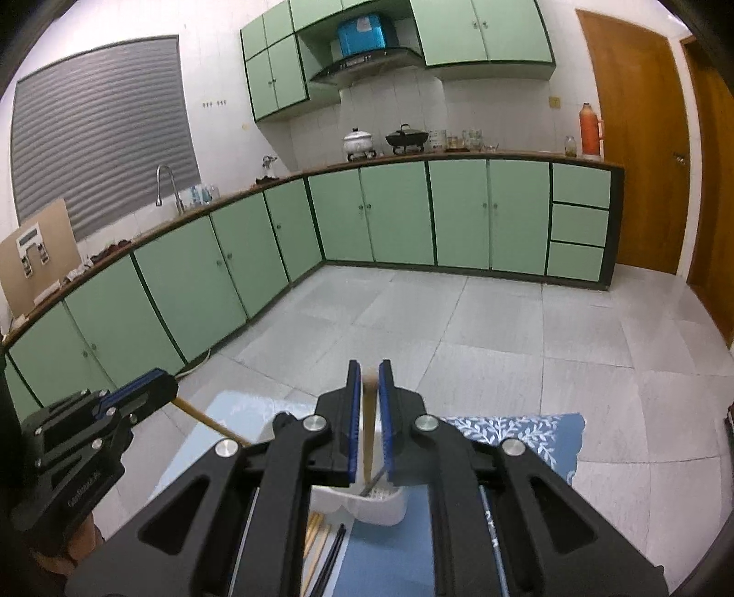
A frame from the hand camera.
1. Depth check: is point x=323, y=215 in front of point x=268, y=394 from the camera's point of view?
no
2. Which of the two, point x=242, y=160 or point x=321, y=149, is further from the camera?
point x=321, y=149
3. delta depth point x=313, y=127 vs point x=193, y=175? (Unit: feet)
1.9 feet
4. What distance separates point x=139, y=317 from the camera? (Unit: feet)
3.4 feet
